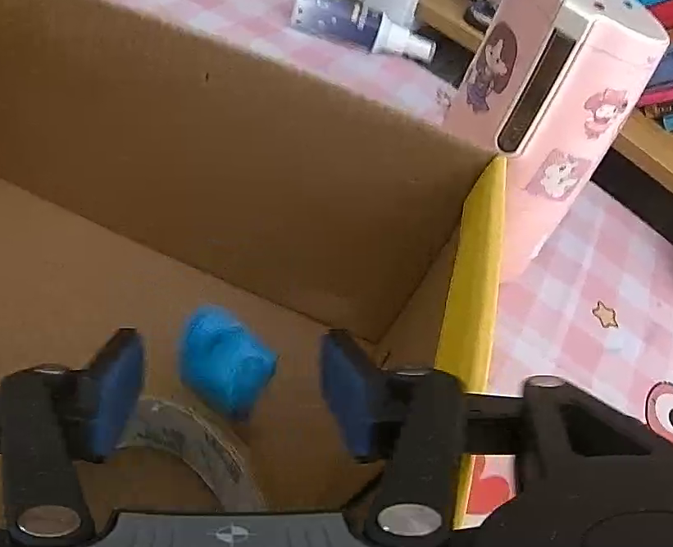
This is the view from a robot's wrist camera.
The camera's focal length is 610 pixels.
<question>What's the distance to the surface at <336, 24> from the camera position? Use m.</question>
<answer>0.446</answer>
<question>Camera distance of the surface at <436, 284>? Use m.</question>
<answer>0.215</answer>
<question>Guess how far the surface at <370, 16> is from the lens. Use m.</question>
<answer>0.447</answer>
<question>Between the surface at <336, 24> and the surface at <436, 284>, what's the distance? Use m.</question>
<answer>0.304</answer>
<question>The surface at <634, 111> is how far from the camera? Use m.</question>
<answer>0.475</answer>
